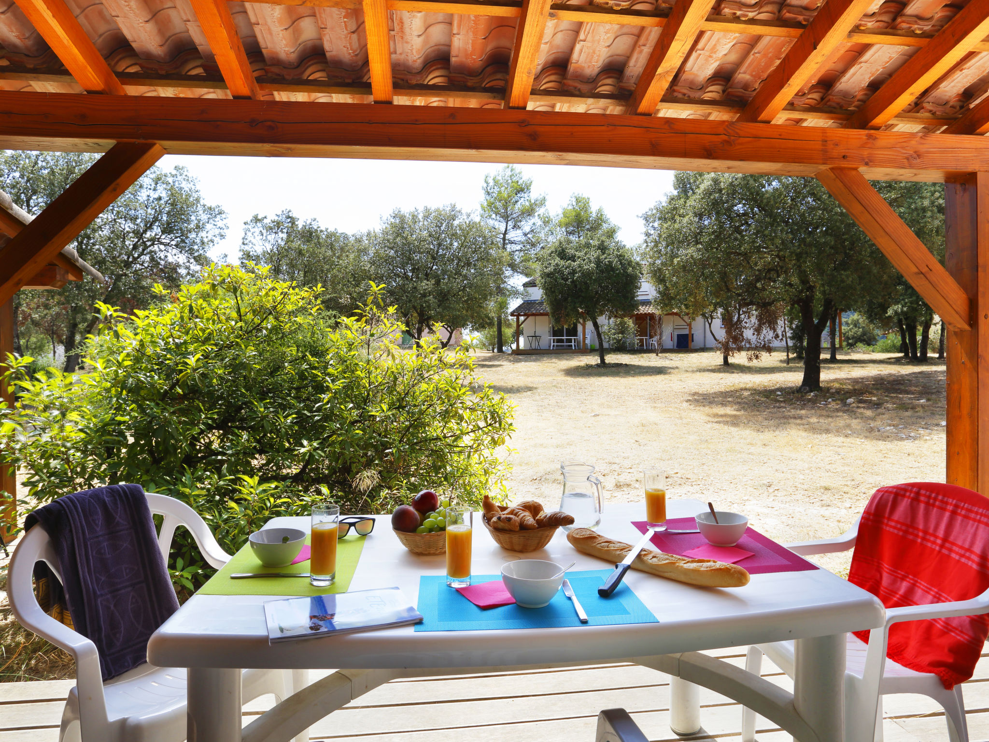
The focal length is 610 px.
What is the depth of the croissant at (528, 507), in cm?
151.9
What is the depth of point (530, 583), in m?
1.106
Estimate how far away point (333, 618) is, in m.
1.080
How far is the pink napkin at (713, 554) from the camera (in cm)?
140.9
